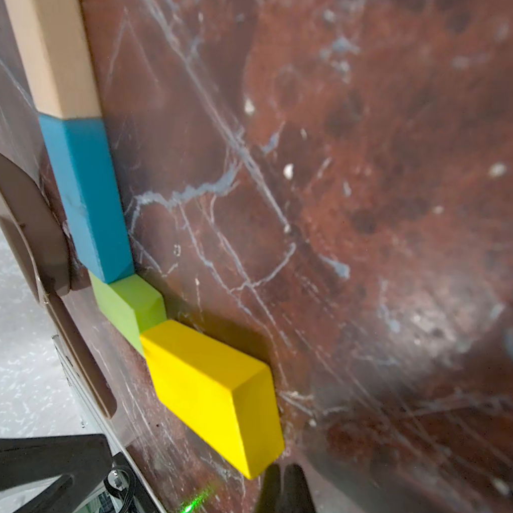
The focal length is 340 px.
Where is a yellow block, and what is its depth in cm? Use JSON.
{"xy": [213, 386], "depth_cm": 9.6}
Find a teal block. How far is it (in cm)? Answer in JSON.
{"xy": [76, 140], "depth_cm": 11.9}
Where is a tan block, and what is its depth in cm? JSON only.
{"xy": [42, 2], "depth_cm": 10.1}
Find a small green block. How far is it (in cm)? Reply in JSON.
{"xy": [129, 300], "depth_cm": 13.7}
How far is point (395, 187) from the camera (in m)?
0.055
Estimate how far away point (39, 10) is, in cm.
10.1
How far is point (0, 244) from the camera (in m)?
0.409
